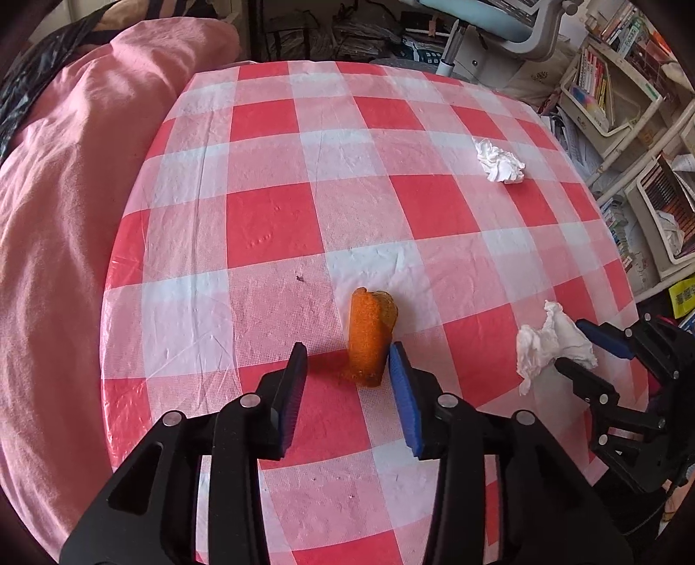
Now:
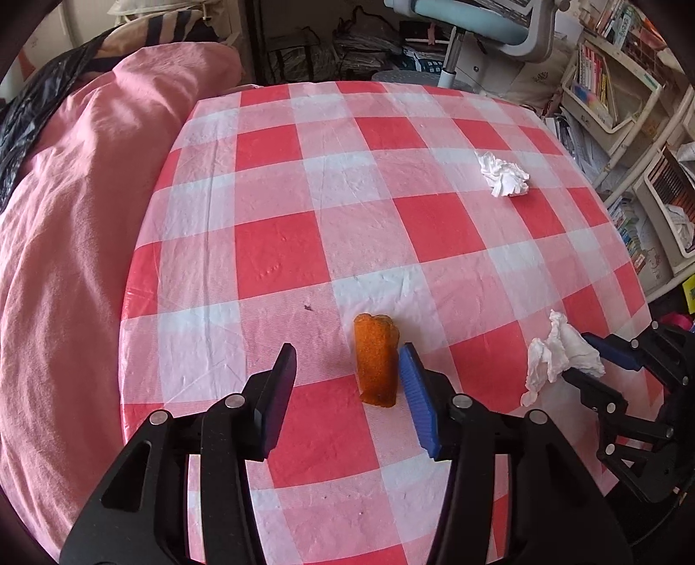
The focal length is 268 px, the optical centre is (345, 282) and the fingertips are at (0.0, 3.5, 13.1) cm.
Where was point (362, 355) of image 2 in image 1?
[355, 330]
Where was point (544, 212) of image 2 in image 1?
[537, 202]
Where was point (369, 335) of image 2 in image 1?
[361, 309]
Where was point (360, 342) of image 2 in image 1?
[353, 316]
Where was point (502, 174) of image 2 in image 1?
[499, 160]
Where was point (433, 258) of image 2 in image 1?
[428, 236]
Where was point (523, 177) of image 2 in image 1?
[519, 166]
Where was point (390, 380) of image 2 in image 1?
[383, 358]
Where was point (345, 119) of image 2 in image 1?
[344, 97]
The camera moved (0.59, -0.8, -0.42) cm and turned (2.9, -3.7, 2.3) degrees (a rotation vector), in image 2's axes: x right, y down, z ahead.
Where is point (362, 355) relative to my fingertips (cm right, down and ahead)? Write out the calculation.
Same point in image 1: (355, 330)
Lens distortion: small
With the camera's turn undone = (355, 330) rotated by (-2.9, 3.7, -2.3) degrees = (375, 344)
Parallax in x = 375 − 362 = 13 px
Pixels from centre = 375 − 345 = 30 px
Depth = (focal length × move right − pixels from centre × move ahead) / parallax = (268 × 0.59 − 30 × (-0.42)) / 13 = (158.12 − (-12.6)) / 13 = 170.72 / 13 = 13.1 cm
Right of the camera = (x − centre x) × depth / focal length = (362 − 345) × 13.1 / 268 = 0.8 cm
Down from the camera = (y − centre y) × depth / focal length = (355 − 282) × 13.1 / 268 = 3.6 cm
From the fingertips = (right, down, depth) − fingertips = (0.8, 3.6, 13.1) − (0.0, 3.5, 13.1) = (0.8, 0.1, 0.0) cm
Between the fingers? yes
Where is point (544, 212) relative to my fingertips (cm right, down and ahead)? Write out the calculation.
Same point in image 1: (537, 202)
Lens distortion: too large to triangulate
Depth ≈ 19.7 cm
Right of the camera ≈ 19.0 cm
Down from the camera ≈ -6.7 cm
From the fingertips = (right, down, depth) − fingertips = (19.0, -6.7, 19.7) − (0.0, 3.5, 13.1) = (19.0, -10.2, 6.6) cm
Between the fingers? no
